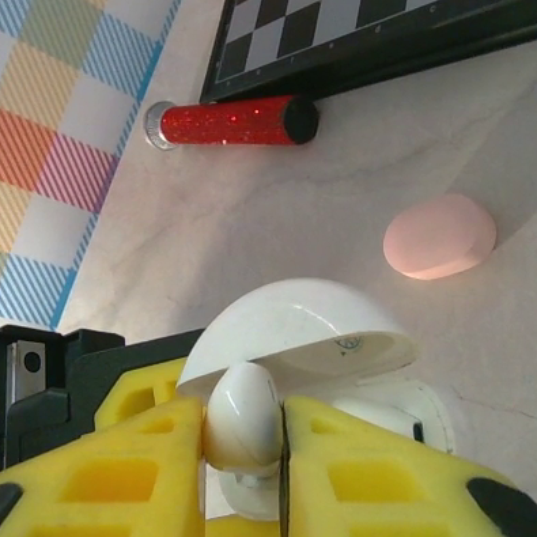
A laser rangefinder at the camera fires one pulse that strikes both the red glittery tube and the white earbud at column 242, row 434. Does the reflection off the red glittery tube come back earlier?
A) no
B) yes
A) no
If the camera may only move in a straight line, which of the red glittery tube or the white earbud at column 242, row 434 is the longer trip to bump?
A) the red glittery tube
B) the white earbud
A) the red glittery tube
